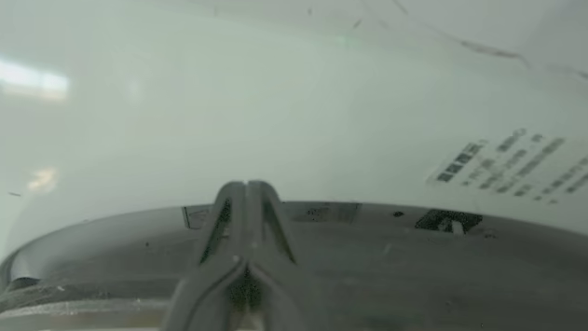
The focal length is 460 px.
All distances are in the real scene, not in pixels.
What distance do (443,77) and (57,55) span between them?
0.373ft

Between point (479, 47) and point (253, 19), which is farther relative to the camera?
point (479, 47)

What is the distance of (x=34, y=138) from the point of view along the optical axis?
158mm

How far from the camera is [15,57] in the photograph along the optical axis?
131mm

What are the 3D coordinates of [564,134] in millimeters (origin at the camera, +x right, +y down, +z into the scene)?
(85, -10, 155)

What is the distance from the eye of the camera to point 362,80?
0.453 feet

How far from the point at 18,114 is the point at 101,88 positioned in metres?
0.04

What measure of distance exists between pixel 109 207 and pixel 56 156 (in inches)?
1.38

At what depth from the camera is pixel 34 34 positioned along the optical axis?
4.90 inches

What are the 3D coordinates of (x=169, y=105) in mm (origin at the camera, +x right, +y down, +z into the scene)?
(-41, -19, 145)

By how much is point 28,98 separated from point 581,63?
0.590 ft

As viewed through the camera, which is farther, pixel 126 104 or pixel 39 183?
pixel 39 183

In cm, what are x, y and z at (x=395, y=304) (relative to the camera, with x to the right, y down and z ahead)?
(3.4, 4.8, 16.4)

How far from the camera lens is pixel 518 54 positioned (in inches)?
5.85

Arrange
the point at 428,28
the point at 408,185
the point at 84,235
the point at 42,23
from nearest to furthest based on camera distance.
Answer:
the point at 42,23
the point at 428,28
the point at 408,185
the point at 84,235

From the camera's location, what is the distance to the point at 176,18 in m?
0.12

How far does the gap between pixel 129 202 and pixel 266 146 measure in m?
0.07

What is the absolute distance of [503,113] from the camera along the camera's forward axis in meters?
0.15

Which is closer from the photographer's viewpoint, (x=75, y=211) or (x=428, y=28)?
(x=428, y=28)

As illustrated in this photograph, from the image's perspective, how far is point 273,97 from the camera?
0.467 ft

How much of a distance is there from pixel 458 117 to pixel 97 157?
0.414 ft

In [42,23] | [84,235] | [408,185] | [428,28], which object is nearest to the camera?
[42,23]

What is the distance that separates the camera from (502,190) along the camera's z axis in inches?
7.01
